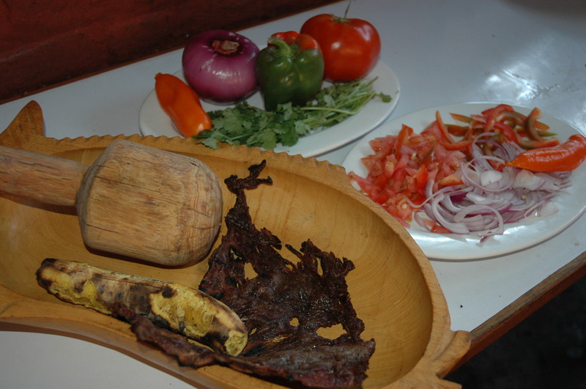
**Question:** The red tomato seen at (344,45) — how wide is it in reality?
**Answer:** 8.3 cm

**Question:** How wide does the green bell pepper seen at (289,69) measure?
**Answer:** 6.8 cm

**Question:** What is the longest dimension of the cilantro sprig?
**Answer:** 19.0 cm

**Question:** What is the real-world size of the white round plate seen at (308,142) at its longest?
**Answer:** 24.6 cm

